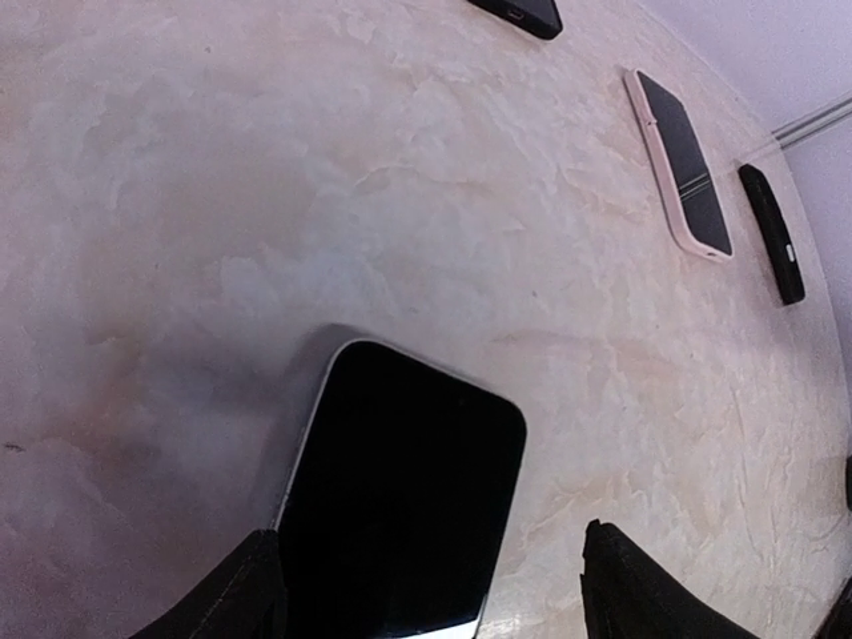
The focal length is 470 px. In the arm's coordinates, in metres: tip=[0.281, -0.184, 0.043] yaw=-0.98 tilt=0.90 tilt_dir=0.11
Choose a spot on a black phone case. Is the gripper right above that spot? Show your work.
Black phone case: pixel (546, 29)
Where the gripper would land: (372, 535)
Offset right in the picture ≈ 0.103 m
Offset up in the picture ≈ 0.265 m
Picture right, in the arm's axes = (cos(yaw), sin(yaw)) = (cos(-0.98), sin(-0.98)) = (0.557, -0.830)
Picture up, in the arm's axes = (-sin(yaw), cos(yaw)) = (0.830, 0.557)
Move = offset right × picture right + offset up × picture up = 0.103 × (0.557, -0.830) + 0.265 × (0.830, 0.557) = (0.277, 0.062) m
Target = tip + move = (0.281, -0.184) + (0.277, 0.062) = (0.558, -0.122) m
Length of the move = √(0.277² + 0.062²) = 0.284 m
Lined up (within 0.02 m)? 0.284 ≥ 0.02, so no
